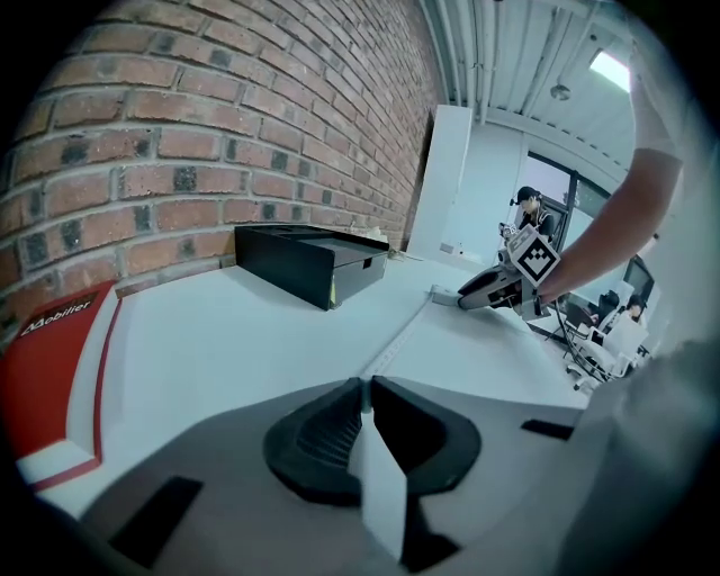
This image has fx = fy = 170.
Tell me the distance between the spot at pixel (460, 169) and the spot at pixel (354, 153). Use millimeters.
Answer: They're about 934 mm apart.
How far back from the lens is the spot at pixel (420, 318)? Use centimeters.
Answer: 24.7 cm or so.
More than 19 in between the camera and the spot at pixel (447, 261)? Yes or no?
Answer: yes
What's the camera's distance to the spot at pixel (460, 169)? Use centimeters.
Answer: Depth: 94.3 cm.
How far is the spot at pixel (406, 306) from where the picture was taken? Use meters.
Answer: 0.277 m from the camera.
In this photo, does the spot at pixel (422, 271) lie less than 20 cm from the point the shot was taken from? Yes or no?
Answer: no
